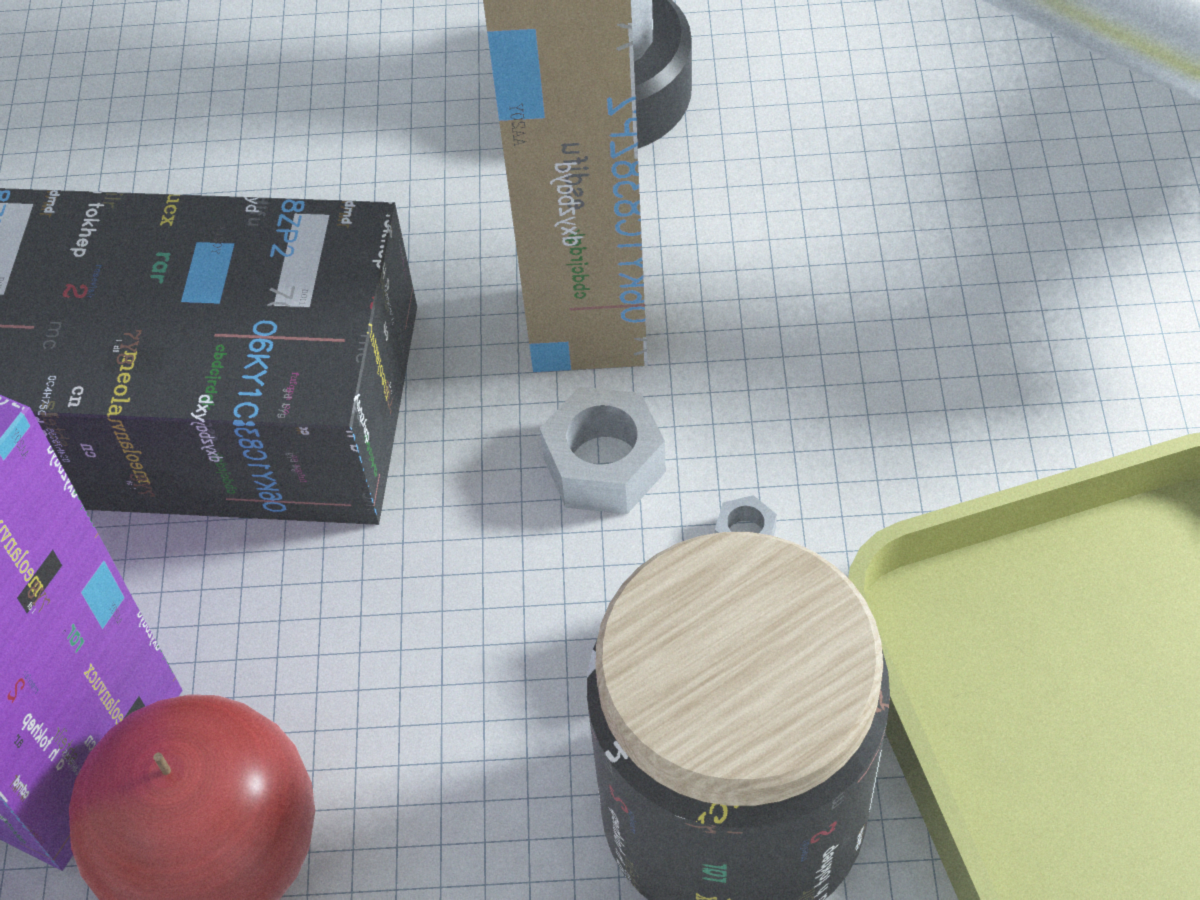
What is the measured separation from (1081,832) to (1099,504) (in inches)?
4.75

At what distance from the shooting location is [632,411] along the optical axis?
0.655 metres

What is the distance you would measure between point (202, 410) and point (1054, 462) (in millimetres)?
296

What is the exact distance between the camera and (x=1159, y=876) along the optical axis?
57.2cm

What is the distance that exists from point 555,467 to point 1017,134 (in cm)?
24.5

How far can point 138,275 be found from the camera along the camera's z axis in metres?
0.645

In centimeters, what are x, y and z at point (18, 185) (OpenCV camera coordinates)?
(-23.6, -10.7, 75.4)

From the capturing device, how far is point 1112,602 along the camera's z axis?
62.4 cm

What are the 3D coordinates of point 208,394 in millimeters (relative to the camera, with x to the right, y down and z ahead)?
(-130, -18, 616)

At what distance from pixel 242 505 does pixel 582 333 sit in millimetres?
136

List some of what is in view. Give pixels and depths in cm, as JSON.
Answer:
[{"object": "nut", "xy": [597, 422], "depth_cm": 66.6}]

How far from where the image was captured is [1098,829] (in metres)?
0.581

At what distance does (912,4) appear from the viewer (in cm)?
78.6

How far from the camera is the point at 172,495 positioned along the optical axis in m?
0.652

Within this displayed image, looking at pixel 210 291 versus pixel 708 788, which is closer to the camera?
pixel 708 788

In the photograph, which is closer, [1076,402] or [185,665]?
[185,665]

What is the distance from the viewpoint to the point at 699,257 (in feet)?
2.353

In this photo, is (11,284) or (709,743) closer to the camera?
(709,743)
